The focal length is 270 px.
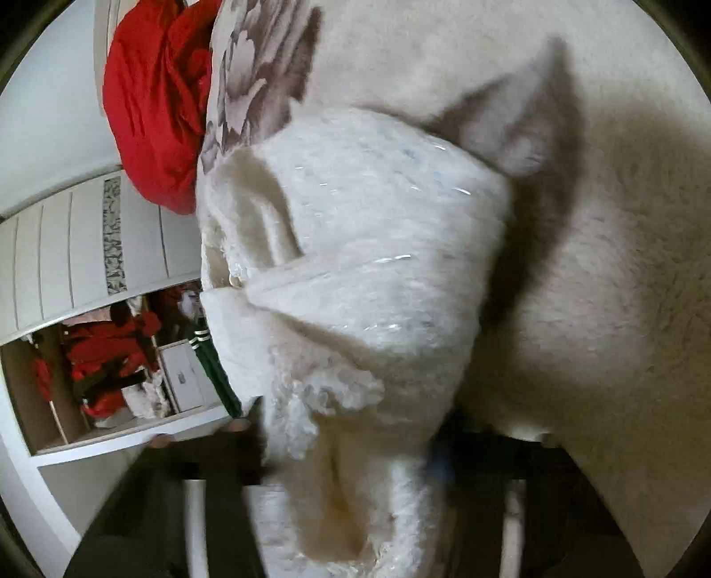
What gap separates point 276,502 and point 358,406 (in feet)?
0.135

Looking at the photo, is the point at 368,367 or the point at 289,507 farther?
the point at 368,367

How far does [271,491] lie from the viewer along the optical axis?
67 millimetres

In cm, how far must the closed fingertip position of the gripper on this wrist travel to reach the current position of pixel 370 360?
3.9

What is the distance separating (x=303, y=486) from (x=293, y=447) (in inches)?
0.52

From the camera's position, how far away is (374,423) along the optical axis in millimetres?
88

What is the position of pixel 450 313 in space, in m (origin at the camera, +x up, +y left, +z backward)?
(-0.001, -0.032, -0.091)

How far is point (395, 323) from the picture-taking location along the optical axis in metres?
0.093

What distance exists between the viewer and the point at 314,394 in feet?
0.282

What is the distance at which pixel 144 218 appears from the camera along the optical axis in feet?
4.600

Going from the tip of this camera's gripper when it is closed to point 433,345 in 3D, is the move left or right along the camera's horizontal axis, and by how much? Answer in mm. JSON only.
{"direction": "right", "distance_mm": 25}

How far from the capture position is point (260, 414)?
8.5 centimetres

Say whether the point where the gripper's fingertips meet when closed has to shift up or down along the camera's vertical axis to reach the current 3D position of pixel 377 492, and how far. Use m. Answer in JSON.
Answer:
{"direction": "down", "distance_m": 0.026}

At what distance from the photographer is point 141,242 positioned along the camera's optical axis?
55.18 inches

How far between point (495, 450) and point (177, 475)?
0.098m

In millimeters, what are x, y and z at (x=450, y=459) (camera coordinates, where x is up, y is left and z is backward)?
(-46, -29, -73)

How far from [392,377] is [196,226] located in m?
1.966

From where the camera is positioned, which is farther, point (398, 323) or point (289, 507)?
point (398, 323)

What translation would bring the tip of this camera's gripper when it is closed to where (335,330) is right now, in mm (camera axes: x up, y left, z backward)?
(28, 9, 26)

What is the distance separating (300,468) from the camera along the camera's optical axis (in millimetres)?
75

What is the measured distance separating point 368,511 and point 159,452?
7.3 centimetres

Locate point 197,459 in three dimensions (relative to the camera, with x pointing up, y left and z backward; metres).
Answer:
(-0.046, 0.049, -0.065)

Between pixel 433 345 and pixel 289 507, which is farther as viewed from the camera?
pixel 433 345

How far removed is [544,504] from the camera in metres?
0.046

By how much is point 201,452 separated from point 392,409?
0.213 feet
